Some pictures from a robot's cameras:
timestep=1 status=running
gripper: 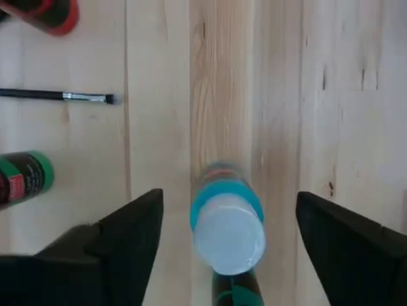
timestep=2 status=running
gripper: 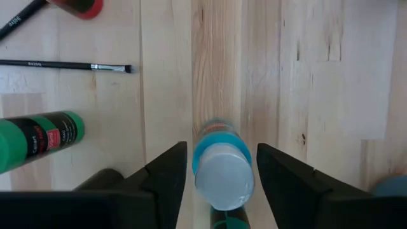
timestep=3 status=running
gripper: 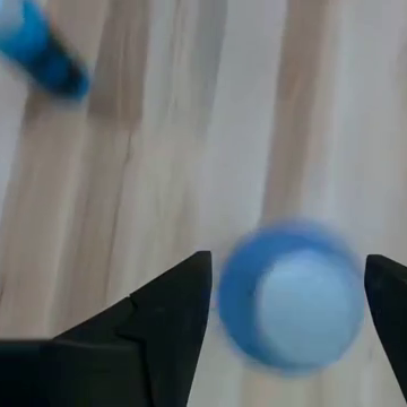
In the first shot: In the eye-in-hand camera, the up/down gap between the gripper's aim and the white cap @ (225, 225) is 0.9cm down.
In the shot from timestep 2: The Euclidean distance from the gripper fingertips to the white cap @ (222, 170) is 1.9cm.
